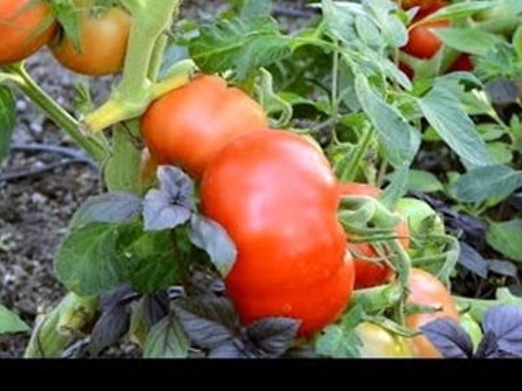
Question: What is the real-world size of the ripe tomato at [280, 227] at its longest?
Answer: 106 millimeters

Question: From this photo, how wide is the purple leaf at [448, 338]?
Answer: 17 millimeters

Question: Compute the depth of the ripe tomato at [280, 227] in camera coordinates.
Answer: 984 millimeters

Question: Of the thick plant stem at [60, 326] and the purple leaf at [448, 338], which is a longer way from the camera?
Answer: the thick plant stem

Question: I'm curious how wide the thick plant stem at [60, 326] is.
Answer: 21 millimeters

